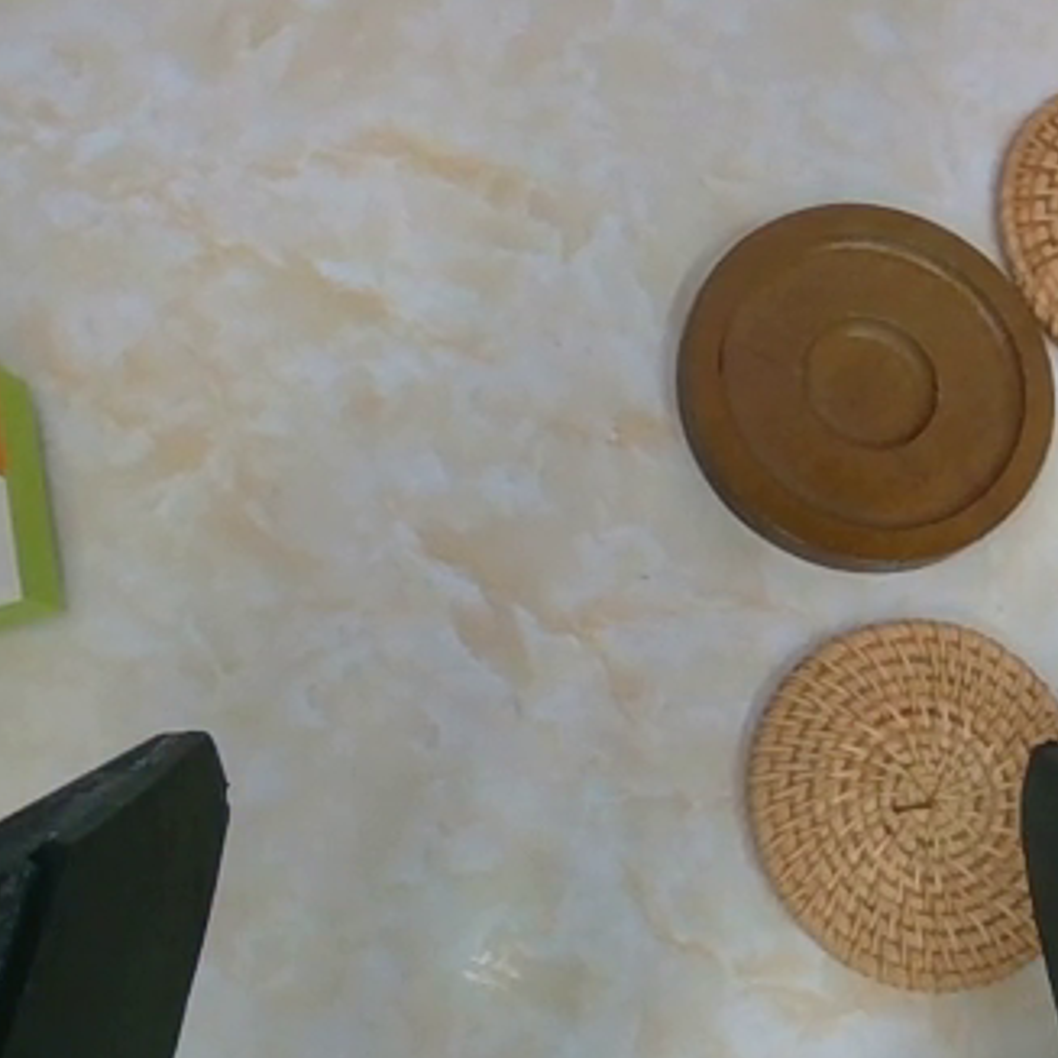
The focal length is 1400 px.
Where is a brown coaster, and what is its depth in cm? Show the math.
Position in the image: (859, 370)
Opposite edges: (780, 219), (947, 554)
Span in pixels = sqrt((947 - 780)**2 + (554 - 219)**2) = 374 px
Real span ~ 10.9 cm
Distance = focal length * real span / span in pixels = 1400 * 10.9 / 374 = 40.8 cm
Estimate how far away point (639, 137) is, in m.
0.418
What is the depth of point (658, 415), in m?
0.398
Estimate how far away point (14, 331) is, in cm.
37.8
